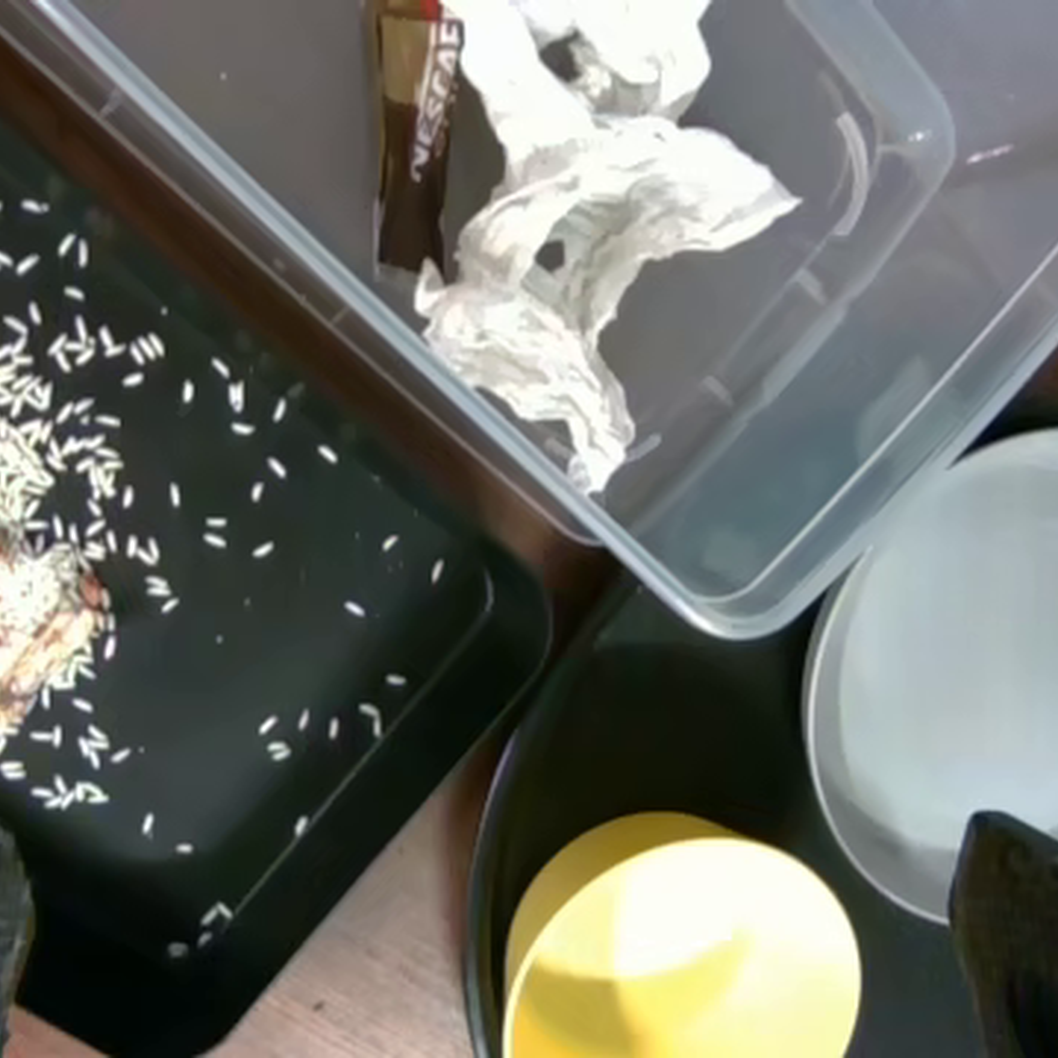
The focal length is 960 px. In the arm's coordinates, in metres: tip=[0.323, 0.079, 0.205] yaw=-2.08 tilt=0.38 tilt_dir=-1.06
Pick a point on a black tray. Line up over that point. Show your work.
Black tray: pixel (662, 721)
Going straight down, the gripper lands at: (360, 549)
Error right in the image ≈ 0.104 m
Error up in the image ≈ -0.062 m
Image right, in the arm's axes = (cos(yaw), sin(yaw)) = (cos(-2.08), sin(-2.08)) = (-0.487, -0.873)
Image up, in the arm's axes = (-sin(yaw), cos(yaw)) = (0.873, -0.487)
Move = error right · image right + error up · image up = 0.104 · (-0.487, -0.873) + (-0.062) · (0.873, -0.487) = (-0.105, -0.061) m
Target = tip + move = (0.323, 0.079) + (-0.105, -0.061) = (0.218, 0.018) m
Distance to move = √((-0.105)² + (-0.061)²) = 0.121 m
Already lined up (within 0.02 m)? 0.121 ≥ 0.02, so no
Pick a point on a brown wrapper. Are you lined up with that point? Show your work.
Brown wrapper: pixel (415, 83)
Going straight down, the gripper lands at: (360, 549)
Error right in the image ≈ 0.013 m
Error up in the image ≈ 0.130 m
Image right, in the arm's axes = (cos(yaw), sin(yaw)) = (cos(-2.08), sin(-2.08)) = (-0.487, -0.873)
Image up, in the arm's axes = (-sin(yaw), cos(yaw)) = (0.873, -0.487)
Move = error right · image right + error up · image up = 0.013 · (-0.487, -0.873) + 0.130 · (0.873, -0.487) = (0.107, -0.075) m
Target = tip + move = (0.323, 0.079) + (0.107, -0.075) = (0.430, 0.004) m
Distance to move = √(0.107² + (-0.075)²) = 0.131 m
Lined up (within 0.02 m)? 0.131 ≥ 0.02, so no
